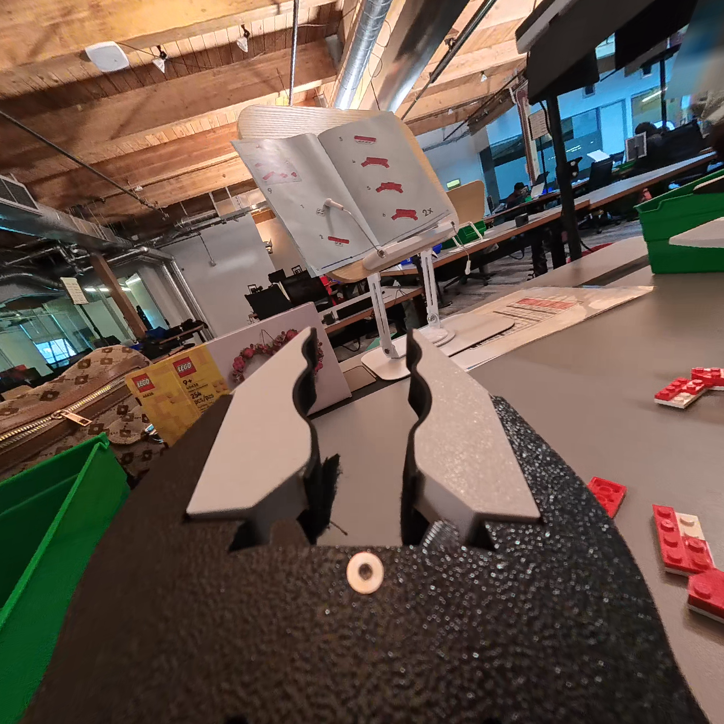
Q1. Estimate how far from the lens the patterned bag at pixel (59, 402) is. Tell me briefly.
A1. 364 mm.

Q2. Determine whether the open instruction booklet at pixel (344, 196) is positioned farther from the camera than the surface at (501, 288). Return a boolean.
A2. False

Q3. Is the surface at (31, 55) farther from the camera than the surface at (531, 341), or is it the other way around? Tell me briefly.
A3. The surface at (31, 55) is further.

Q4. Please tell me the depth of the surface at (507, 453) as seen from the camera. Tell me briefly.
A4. Looks like 75 mm.

